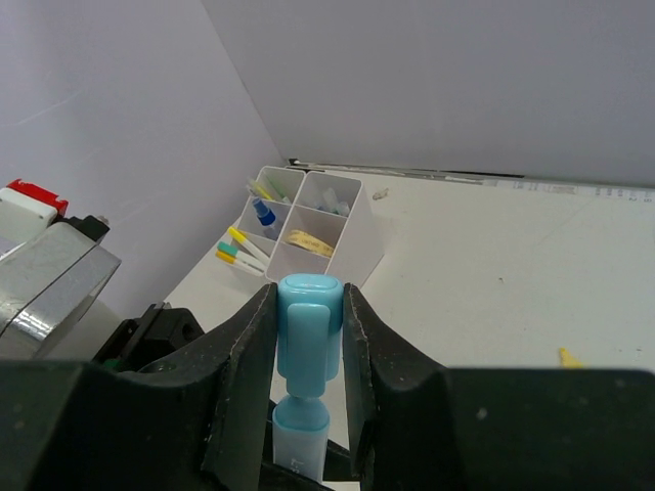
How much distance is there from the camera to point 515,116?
562 mm

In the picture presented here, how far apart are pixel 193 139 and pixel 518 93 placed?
0.542 m

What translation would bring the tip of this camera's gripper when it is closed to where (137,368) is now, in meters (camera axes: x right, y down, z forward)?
(-0.071, 0.031, 0.013)

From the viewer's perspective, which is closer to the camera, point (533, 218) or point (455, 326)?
point (455, 326)

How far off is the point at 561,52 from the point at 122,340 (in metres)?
0.543

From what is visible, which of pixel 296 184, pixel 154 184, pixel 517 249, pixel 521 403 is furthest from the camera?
pixel 154 184

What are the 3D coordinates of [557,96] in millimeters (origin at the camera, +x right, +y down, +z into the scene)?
(295, -199, 510)

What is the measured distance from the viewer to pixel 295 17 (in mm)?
622

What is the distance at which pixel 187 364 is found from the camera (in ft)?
0.248

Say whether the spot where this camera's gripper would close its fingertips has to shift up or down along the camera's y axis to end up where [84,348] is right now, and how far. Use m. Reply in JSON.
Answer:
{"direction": "down", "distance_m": 0.022}

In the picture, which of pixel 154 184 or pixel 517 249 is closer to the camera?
pixel 517 249

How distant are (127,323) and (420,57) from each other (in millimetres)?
546

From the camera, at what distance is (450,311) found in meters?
0.488

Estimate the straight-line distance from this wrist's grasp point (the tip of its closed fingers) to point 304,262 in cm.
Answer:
39.1

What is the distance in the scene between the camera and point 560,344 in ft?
1.361

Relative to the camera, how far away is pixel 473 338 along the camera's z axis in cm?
45.4

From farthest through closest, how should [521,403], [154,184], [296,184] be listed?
[154,184] > [296,184] > [521,403]

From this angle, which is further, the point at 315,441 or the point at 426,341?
the point at 426,341

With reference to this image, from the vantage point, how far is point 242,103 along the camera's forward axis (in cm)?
80.2

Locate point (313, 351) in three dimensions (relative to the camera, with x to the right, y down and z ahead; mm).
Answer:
(-5, 35, 142)

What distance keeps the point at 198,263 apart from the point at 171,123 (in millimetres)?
252

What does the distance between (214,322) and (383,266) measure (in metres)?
0.273

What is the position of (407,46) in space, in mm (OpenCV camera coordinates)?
(113, -291, 565)

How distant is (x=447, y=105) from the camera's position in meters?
0.606

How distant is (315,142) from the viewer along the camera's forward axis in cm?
82.4

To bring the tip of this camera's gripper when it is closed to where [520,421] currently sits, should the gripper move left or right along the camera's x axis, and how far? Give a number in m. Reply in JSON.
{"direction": "right", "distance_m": 0.021}

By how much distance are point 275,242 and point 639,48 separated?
0.473 metres
